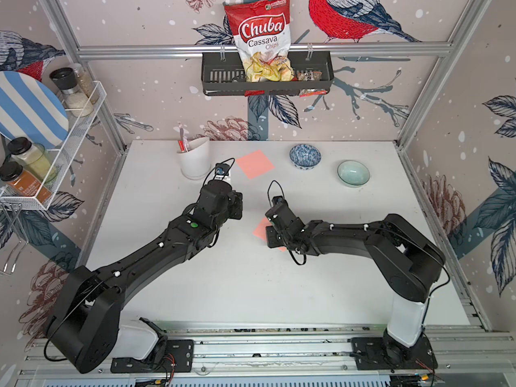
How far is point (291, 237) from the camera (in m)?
0.752
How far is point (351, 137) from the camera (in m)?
1.266
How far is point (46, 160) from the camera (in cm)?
68.4
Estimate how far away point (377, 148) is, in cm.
122.0
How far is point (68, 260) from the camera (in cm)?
92.7
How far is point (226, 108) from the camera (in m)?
1.168
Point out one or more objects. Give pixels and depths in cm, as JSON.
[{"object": "blue striped plate", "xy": [37, 115], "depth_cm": 75.2}, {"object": "orange spice jar", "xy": [27, 183], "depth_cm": 63.4}, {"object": "black lid spice jar", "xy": [79, 104], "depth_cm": 84.9}, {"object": "white wire shelf rack", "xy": [37, 186], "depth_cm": 64.5}, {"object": "green spice jar", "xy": [33, 158], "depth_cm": 65.6}]
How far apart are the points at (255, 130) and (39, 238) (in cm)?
82.5
